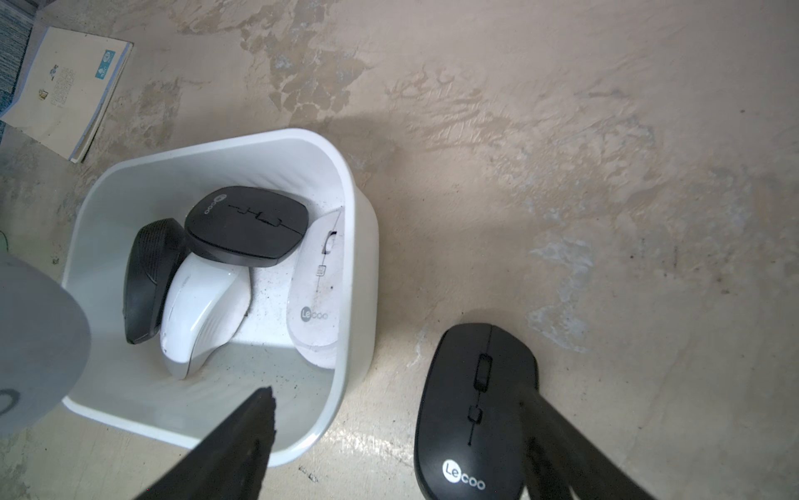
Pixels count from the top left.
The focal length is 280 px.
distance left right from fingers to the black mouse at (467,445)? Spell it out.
right four centimetres
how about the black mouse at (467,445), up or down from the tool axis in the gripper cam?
down
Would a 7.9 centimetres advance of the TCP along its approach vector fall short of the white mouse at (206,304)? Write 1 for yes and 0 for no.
1
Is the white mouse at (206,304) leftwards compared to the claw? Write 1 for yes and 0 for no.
1
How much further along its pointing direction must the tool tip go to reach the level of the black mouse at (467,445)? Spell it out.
two centimetres
